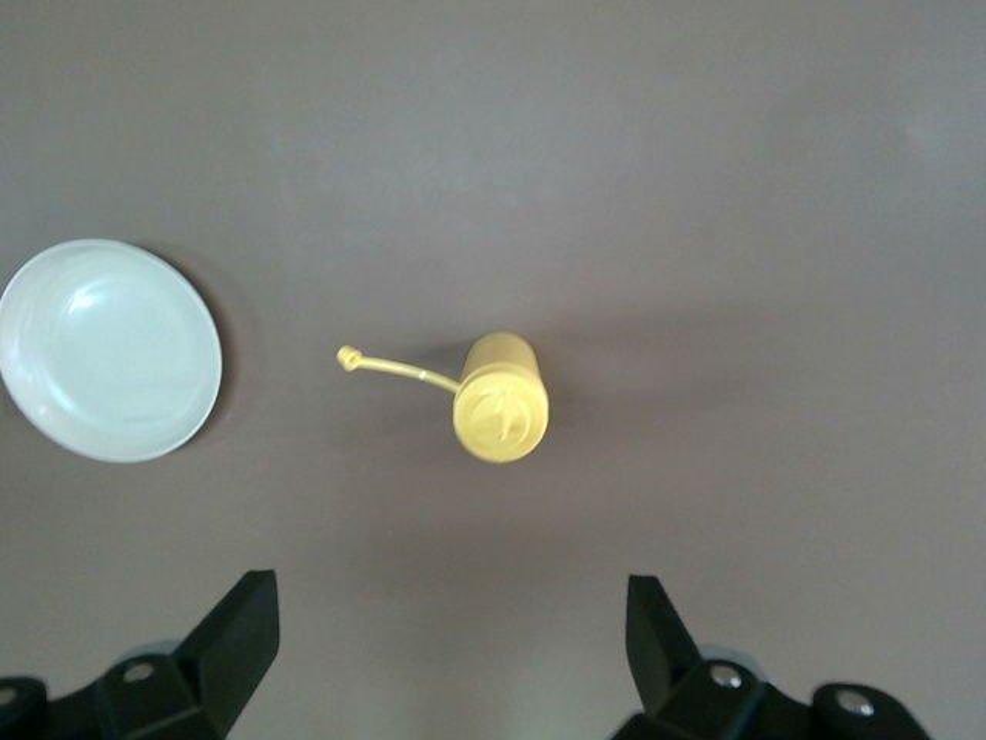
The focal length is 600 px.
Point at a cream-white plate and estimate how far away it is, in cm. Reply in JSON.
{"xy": [111, 355], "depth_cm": 54.2}
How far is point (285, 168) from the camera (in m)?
0.51
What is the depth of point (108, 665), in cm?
62.0
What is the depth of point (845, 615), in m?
0.60
